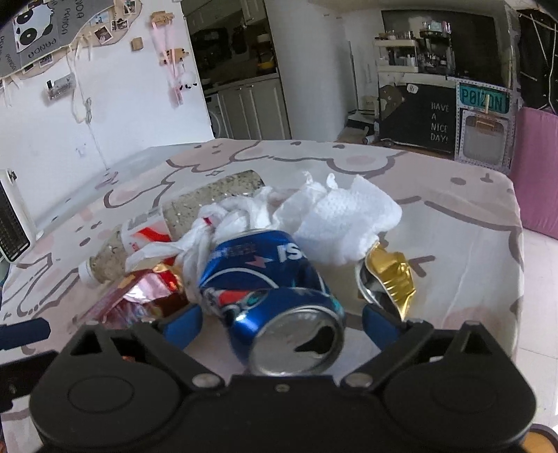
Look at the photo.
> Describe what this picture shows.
A black gripper reaches toward a pile of crushed cans, crumpled white material and other litter on a patterned table, with a white-walled room and cabinets behind.
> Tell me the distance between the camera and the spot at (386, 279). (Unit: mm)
167
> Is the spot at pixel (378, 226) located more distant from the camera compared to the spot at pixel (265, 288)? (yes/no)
yes
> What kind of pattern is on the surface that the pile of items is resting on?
It is pale with wavy, irregular grey-brown lines and small spots.
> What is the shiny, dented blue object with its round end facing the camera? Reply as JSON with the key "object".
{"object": "crushed can"}
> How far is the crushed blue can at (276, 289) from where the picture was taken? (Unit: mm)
125
